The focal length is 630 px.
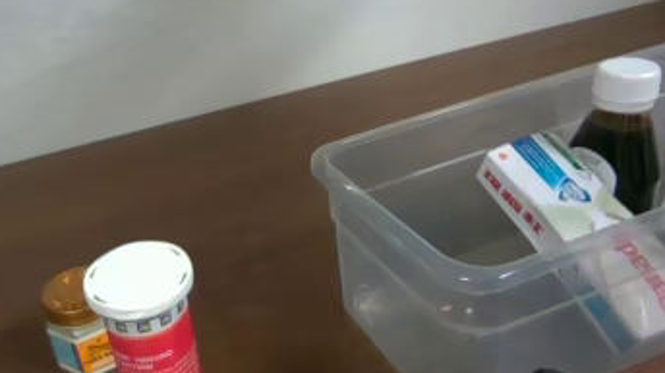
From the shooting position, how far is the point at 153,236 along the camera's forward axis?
1.483ft

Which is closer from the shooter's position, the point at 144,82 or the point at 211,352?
the point at 211,352

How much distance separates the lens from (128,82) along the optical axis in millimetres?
595

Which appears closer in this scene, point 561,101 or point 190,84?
point 561,101

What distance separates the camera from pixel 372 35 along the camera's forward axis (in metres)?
0.70

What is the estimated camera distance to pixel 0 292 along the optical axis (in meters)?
0.40

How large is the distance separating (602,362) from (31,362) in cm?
30.1

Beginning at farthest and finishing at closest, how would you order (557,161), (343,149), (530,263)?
(557,161) → (343,149) → (530,263)

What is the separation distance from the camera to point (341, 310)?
37.5cm

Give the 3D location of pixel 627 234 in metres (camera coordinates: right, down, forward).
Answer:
(0.115, 0.019, 0.272)

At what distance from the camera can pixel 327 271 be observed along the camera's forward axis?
1.335 feet

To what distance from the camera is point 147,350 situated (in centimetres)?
17.3

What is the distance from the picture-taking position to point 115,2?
0.56 meters

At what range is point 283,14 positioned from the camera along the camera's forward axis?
0.64 metres

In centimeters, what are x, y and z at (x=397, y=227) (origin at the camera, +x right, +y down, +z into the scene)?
(2.5, 1.7, 26.7)

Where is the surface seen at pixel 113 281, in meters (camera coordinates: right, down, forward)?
(-0.064, 0.028, 0.176)

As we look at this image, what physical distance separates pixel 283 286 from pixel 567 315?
168mm

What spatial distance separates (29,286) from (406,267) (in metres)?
0.28

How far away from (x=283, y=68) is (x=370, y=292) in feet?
1.29

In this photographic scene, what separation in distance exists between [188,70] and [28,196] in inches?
7.98

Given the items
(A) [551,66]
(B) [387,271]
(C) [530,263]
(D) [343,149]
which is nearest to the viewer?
(C) [530,263]

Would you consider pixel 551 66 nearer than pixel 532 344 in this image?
No

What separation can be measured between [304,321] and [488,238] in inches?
5.07
